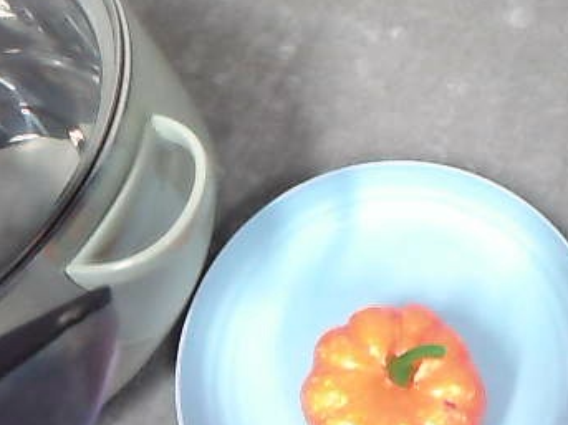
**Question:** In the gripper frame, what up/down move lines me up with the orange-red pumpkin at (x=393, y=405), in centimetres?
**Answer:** down 12.6

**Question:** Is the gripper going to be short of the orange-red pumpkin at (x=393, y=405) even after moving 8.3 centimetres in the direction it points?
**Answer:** Yes.

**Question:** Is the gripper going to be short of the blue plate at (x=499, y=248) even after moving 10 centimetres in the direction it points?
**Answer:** Yes.

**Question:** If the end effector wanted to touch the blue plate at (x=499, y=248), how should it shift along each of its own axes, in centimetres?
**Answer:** right 6.1, down 10.6, forward 22.3

